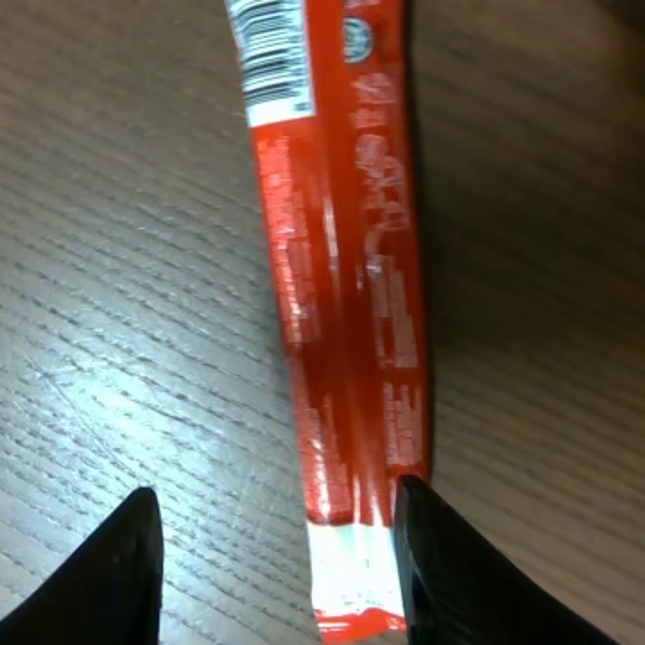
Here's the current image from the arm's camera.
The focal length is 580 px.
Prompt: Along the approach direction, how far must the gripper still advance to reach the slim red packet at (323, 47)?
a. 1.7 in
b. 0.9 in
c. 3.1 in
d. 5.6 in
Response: a

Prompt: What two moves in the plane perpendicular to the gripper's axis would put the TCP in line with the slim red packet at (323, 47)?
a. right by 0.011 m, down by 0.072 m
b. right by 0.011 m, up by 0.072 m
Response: b

